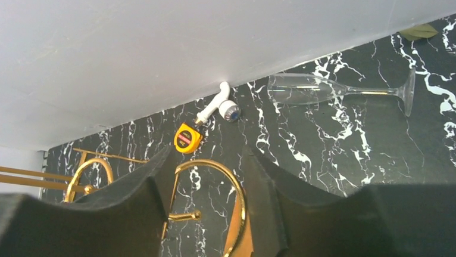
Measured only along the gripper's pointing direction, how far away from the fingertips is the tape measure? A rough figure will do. 241 millimeters
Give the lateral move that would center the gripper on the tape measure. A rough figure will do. left: 46 millimeters
